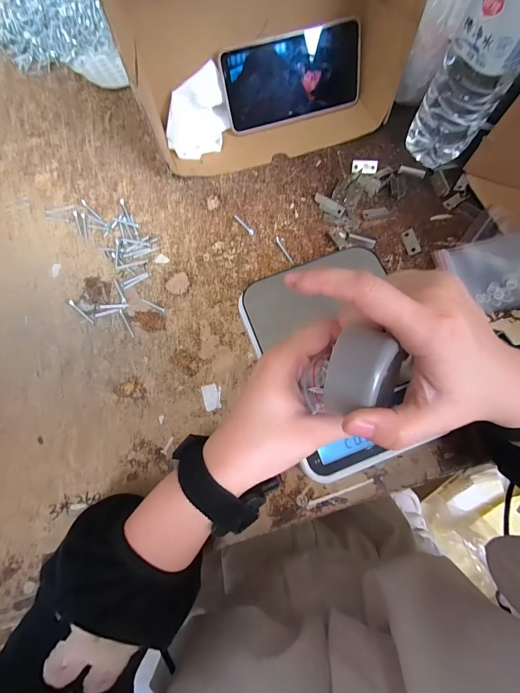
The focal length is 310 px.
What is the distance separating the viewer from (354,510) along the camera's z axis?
0.392 meters

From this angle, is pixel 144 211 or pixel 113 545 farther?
pixel 144 211

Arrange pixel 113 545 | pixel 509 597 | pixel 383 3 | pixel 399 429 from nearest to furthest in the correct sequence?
pixel 399 429 → pixel 113 545 → pixel 509 597 → pixel 383 3

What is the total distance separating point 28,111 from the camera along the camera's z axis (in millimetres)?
411

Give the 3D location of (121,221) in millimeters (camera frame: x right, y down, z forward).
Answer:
(-161, -144, 356)

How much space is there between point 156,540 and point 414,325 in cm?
20.2

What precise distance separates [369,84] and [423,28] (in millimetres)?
70

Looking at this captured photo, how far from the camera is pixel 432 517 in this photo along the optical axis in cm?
82.3

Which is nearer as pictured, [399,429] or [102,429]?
[399,429]

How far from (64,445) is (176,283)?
7.59 inches

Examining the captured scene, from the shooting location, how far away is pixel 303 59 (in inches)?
13.79

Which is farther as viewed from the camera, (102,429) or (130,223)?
(130,223)

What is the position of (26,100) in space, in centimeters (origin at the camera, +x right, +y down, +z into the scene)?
(-31.7, -33.3, 41.6)

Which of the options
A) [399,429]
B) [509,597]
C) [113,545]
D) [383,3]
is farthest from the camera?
[383,3]

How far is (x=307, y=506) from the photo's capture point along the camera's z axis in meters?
0.269

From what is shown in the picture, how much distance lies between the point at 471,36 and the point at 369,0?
139 millimetres

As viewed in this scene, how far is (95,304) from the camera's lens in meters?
0.329

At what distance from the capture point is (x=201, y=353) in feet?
1.022

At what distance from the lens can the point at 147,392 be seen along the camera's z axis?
0.990 ft

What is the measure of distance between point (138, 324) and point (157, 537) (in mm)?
201

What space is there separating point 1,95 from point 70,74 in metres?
0.097

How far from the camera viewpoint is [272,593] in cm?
29.1

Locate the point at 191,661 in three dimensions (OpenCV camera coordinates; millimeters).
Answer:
(-51, 237, 232)
